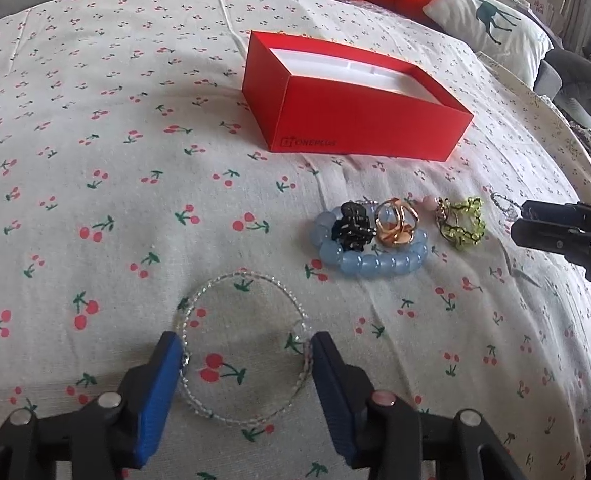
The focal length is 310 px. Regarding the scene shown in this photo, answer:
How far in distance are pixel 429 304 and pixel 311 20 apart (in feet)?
1.38

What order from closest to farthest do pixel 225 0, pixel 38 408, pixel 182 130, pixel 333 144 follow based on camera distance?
pixel 38 408, pixel 182 130, pixel 333 144, pixel 225 0

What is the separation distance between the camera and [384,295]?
153 mm

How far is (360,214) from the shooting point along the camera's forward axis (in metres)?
0.16

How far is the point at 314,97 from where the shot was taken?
173mm

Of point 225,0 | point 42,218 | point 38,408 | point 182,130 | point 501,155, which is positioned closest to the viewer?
point 38,408

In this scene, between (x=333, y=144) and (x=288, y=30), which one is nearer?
(x=333, y=144)

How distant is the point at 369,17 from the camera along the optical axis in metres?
0.48

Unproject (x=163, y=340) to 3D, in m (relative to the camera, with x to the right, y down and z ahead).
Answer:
(-0.046, 0.036, 0.100)

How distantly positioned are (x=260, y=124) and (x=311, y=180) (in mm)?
58

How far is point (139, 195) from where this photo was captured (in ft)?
0.48

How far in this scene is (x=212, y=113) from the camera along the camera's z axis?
0.669ft

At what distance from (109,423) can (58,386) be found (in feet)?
0.18

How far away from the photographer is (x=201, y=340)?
0.379ft

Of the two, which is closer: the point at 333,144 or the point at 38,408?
the point at 38,408

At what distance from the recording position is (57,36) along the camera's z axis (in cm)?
24.6

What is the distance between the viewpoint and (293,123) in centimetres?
18.5

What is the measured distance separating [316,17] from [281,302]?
45.0cm

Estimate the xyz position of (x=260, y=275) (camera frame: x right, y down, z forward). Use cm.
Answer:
(-1.6, 1.6, 14.1)

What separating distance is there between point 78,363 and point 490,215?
300mm

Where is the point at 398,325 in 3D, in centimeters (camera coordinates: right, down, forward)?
(5.2, 4.0, 14.2)

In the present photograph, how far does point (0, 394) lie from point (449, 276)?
24.2cm
